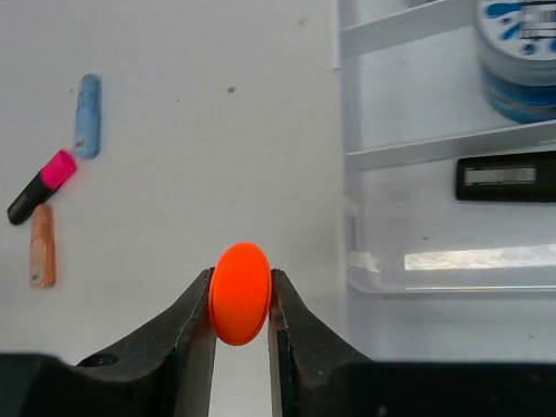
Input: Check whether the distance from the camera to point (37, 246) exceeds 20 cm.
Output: Yes.
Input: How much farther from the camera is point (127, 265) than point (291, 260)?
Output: 7.3 cm.
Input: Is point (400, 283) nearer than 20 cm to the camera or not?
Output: No.
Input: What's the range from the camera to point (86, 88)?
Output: 42.6 cm.
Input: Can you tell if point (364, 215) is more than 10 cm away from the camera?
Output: Yes.
